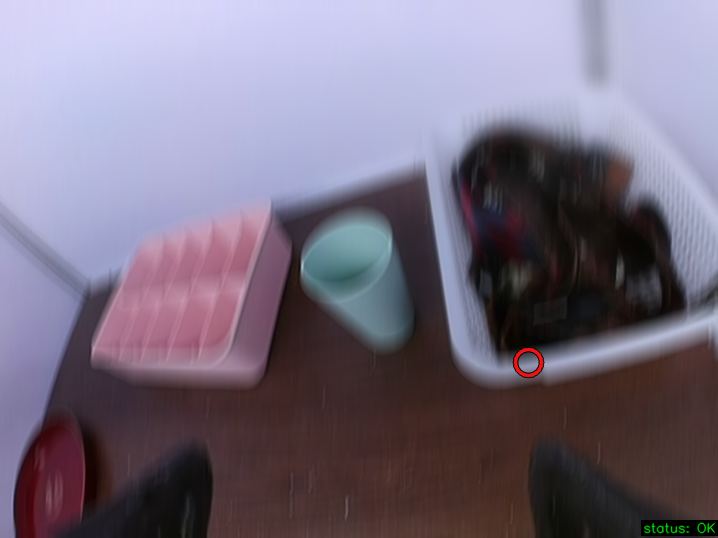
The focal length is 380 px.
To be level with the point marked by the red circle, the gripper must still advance 13.1 cm.
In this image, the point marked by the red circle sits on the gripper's right.
